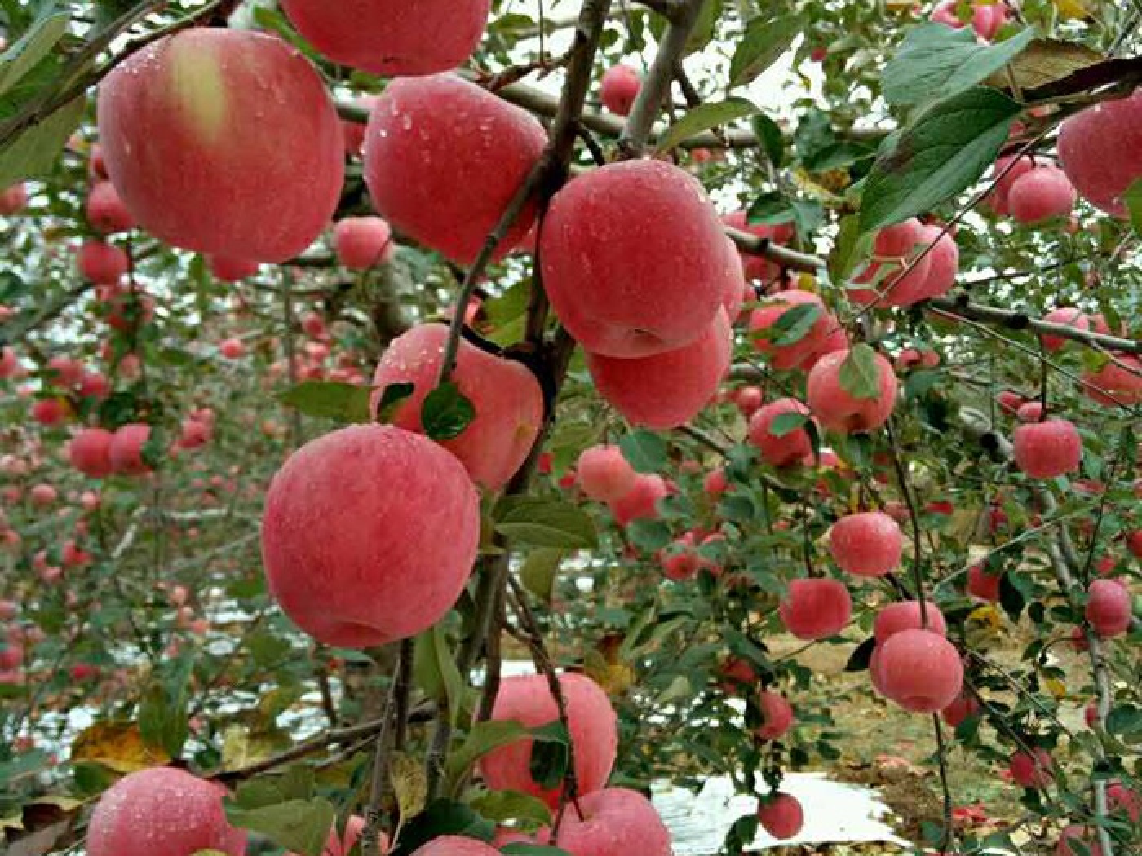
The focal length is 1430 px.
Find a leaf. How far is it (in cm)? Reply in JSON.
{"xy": [937, 157], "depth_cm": 57.6}
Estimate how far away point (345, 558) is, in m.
0.68
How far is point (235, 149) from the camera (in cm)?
67.5
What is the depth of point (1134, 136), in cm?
72.4
